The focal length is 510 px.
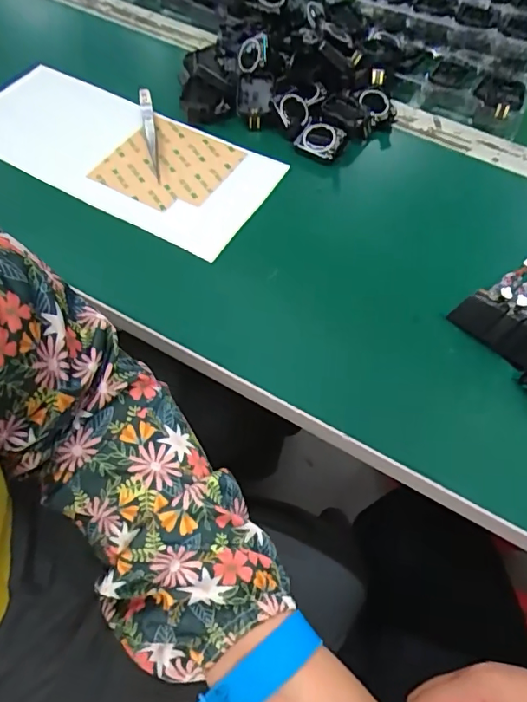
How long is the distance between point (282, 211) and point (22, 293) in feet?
0.896

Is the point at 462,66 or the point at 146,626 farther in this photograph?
the point at 462,66

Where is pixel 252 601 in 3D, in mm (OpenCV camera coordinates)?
(-5, 123, 251)

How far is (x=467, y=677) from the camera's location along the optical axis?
0.277 m

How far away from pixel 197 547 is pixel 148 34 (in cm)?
56.3

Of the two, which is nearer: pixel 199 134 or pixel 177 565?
pixel 177 565

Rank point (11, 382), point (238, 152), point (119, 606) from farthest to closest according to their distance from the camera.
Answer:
point (238, 152) → point (119, 606) → point (11, 382)

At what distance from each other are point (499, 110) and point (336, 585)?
0.463 meters

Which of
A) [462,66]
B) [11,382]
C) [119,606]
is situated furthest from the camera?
[462,66]

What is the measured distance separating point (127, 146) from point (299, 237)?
0.175 meters

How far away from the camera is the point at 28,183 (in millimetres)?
436

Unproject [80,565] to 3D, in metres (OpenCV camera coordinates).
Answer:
(-0.142, 0.166, 0.396)

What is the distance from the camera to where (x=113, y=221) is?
1.342 feet

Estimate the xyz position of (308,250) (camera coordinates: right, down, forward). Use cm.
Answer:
(4.2, -9.6, 48.5)

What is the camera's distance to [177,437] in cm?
29.1

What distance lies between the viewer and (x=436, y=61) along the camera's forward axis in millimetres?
546

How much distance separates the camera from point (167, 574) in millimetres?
257

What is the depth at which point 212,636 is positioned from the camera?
9.78 inches

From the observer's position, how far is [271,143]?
46.9 centimetres

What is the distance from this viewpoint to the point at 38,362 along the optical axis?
0.814 feet

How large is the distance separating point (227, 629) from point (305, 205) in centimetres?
34.3

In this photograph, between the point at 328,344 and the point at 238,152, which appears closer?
the point at 238,152

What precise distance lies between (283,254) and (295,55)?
21.5 cm
